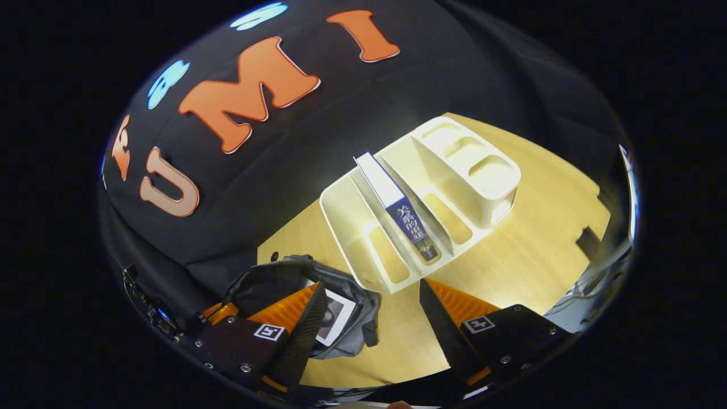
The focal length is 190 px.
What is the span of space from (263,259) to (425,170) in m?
0.710

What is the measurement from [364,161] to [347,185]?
0.325 ft

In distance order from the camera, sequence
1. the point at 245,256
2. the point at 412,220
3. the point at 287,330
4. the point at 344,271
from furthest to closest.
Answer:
1. the point at 245,256
2. the point at 344,271
3. the point at 412,220
4. the point at 287,330

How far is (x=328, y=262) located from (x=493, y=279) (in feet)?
1.390

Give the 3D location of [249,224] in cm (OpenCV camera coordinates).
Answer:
(-44.9, 6.5, 59.7)

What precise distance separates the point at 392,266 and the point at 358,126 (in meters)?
0.477

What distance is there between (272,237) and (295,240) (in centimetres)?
16.3

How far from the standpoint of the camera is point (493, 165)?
0.806 ft

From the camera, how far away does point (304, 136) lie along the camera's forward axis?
48.0cm

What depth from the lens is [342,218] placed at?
0.400 m

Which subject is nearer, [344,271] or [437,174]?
[437,174]

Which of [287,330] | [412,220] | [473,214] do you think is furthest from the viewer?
[473,214]

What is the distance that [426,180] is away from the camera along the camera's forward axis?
0.430 m

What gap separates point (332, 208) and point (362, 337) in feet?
1.099

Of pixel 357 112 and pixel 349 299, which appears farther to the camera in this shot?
pixel 357 112

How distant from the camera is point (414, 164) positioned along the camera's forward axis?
382 millimetres

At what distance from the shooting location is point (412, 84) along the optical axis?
1.508 feet

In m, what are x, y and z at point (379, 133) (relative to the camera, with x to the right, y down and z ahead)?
(0.053, -0.299, 0.579)

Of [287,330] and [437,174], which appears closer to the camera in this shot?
[287,330]

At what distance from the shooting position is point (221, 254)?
1.806ft

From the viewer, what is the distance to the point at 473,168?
0.263 m

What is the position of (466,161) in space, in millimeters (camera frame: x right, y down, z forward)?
(182, -97, 276)

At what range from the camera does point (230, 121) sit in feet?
1.097
